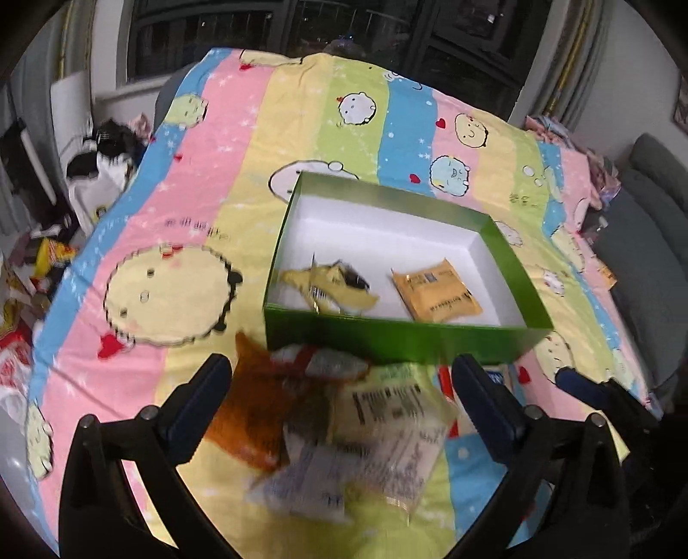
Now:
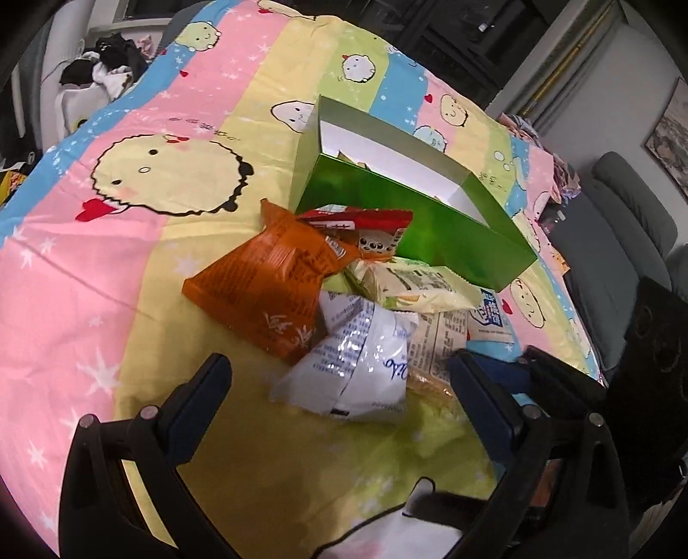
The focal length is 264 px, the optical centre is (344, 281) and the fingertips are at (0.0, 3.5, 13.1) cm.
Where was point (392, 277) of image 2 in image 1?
[350, 411]
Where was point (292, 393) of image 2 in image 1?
[260, 501]
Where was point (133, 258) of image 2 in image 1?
[145, 391]
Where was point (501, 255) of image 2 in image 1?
[517, 337]
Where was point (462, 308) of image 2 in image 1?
[434, 427]
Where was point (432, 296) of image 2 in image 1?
[391, 426]
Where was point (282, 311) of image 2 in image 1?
[251, 443]
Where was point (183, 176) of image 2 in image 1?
[177, 301]
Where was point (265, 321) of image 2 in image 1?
[241, 447]
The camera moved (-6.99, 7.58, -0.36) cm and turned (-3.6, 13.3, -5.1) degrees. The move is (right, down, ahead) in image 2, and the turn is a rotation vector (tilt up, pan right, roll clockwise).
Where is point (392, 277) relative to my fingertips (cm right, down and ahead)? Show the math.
Match in image 1: (350, 411)
Lens distortion: small
Without the rotation = (350, 411) rotated by (3.6, -13.3, 5.1) degrees = (278, 391)
Parallax in x = 278 - 392 = -114 px
Pixels from centre = 278 - 344 = -66 px
Depth = (focal length × move right - pixels from centre × move ahead) / parallax = (264 × (-6.99) - (-66) × (-0.36)) / (-114) = (-1845.36 - 23.76) / (-114) = -1869.12 / (-114) = 16.4 cm
Right of the camera = (x - centre x) × depth / focal length = (392 - 344) × 16.4 / 264 = 3.0 cm
Down from the camera = (y - centre y) × depth / focal length = (277 - 281) × 16.4 / 264 = -0.2 cm
From the fingertips = (right, down, depth) - fingertips = (3.0, -0.2, 16.4) - (0.0, 3.5, 13.1) = (3.0, -3.7, 3.3) cm
Between the fingers? no
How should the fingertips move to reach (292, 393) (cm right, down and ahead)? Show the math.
Match in image 1: (260, 501)
Lens distortion: too large to triangulate
Depth by eye ≈ 11.5 cm
Right of the camera ≈ -2.5 cm
Down from the camera ≈ 5.3 cm
From the fingertips = (right, down, depth) - fingertips = (-2.5, 5.3, 11.5) - (0.0, 3.5, 13.1) = (-2.5, 1.8, -1.6) cm
Between the fingers? maybe
